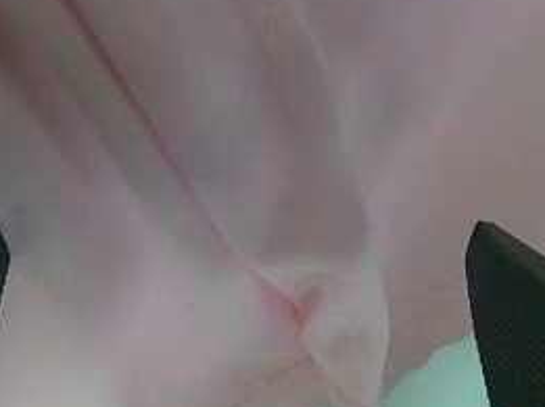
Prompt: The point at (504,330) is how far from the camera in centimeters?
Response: 12.6cm

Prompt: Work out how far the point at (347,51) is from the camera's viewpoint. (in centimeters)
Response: 16.3cm

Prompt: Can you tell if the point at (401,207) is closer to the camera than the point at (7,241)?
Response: No

